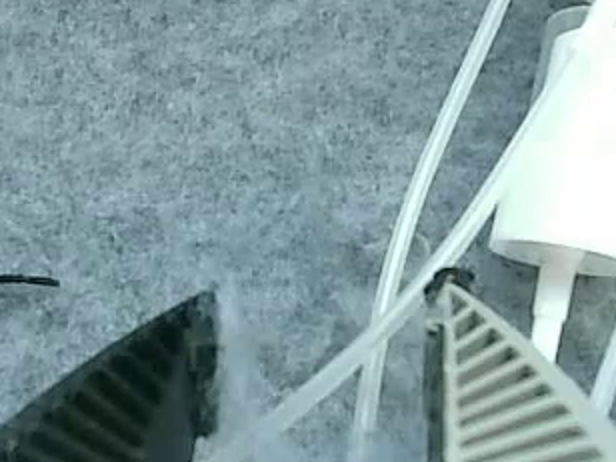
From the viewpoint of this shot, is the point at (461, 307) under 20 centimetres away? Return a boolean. True
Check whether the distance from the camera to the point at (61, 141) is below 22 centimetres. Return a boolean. True
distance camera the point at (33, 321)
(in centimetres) Around 17.0 centimetres.
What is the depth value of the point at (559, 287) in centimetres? Around 15.1 centimetres.
